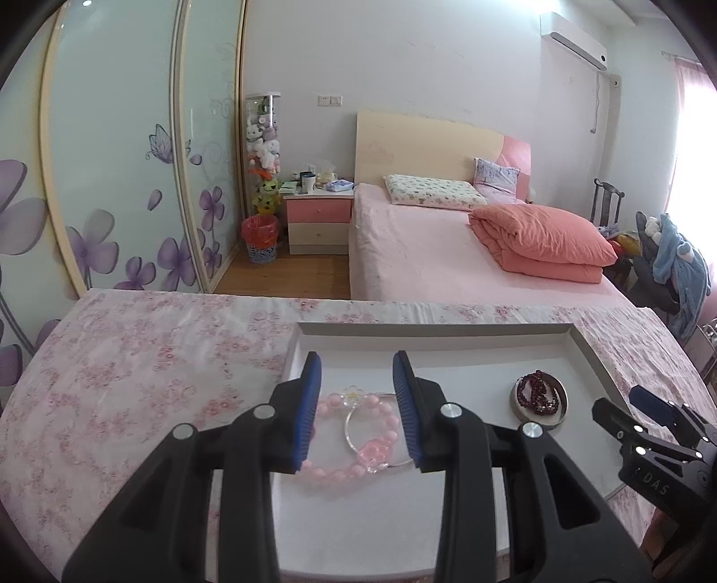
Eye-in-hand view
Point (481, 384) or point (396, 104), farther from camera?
Point (396, 104)
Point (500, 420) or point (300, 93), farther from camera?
Point (300, 93)
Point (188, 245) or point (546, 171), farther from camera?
Point (546, 171)
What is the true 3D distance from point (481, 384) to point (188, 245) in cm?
Around 150 cm
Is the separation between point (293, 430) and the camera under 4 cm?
No
